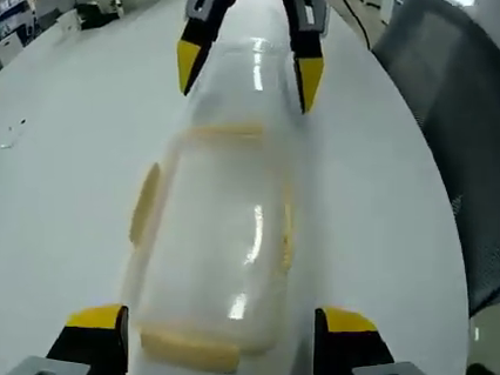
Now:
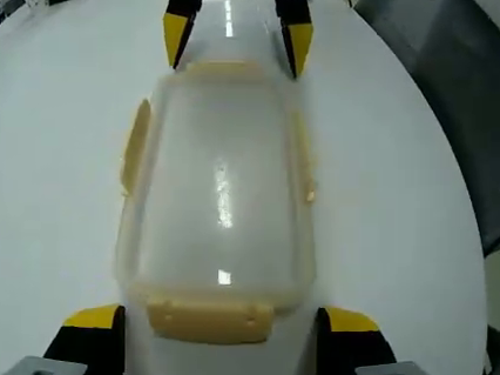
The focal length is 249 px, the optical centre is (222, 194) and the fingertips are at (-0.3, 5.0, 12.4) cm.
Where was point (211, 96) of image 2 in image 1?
[218, 154]
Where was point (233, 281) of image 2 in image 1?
[217, 320]
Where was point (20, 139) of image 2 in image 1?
[50, 169]
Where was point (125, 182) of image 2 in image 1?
[132, 239]
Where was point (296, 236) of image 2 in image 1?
[273, 289]
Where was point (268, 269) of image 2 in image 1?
[247, 314]
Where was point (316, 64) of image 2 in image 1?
[325, 100]
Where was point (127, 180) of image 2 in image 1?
[134, 237]
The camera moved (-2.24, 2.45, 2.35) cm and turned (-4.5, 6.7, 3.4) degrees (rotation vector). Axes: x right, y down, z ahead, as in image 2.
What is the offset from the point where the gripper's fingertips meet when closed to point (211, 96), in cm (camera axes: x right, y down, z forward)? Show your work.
In image 1: (218, 154)
Lens distortion: too large to triangulate
Depth by eye ≈ 18.9 cm
Right of the camera ≈ -0.9 cm
Down from the camera ≈ -7.8 cm
From the fingertips = (right, down, depth) − fingertips = (-0.9, -7.8, 18.9) − (-0.3, 5.0, 12.4) = (-0.6, -12.8, 6.5) cm
Between the fingers? no
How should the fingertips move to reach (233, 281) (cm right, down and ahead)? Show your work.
In image 1: (217, 320)
Lens distortion: significant, but it mostly cancels in the depth
Corrected for the turn = (217, 320) rotated by (4.5, -6.7, -3.4) degrees = (195, 298)
Parallax in x = 195 − 233 = -38 px
Pixels from centre = 195 − 222 = -27 px
Depth = (focal length × move right − pixels from centre × move ahead) / parallax = (249 × (-2.24) − (-27) × 2.35) / (-38) = (-557.76 − (-63.45)) / (-38) = -494.31 / (-38) = 13.0 cm
Right of the camera ≈ 0.6 cm
Down from the camera ≈ 4.7 cm
From the fingertips = (right, down, depth) − fingertips = (0.6, 4.7, 13.0) − (-0.3, 5.0, 12.4) = (0.9, -0.3, 0.6) cm
Between the fingers? maybe
